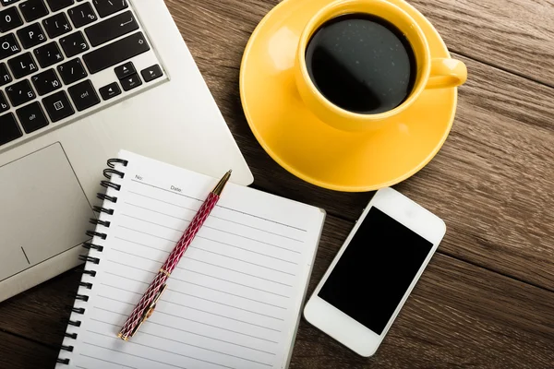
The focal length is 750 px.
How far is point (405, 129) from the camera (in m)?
0.540
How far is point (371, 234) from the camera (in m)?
0.560
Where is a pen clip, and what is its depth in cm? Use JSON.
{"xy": [149, 310], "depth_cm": 51.3}
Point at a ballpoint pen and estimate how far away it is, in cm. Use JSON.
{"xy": [171, 265], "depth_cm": 51.5}
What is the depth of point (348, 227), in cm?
56.5
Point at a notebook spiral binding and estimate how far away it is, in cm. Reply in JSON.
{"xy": [93, 247], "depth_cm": 51.4}
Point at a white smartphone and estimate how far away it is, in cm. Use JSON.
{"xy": [374, 271], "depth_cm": 56.0}
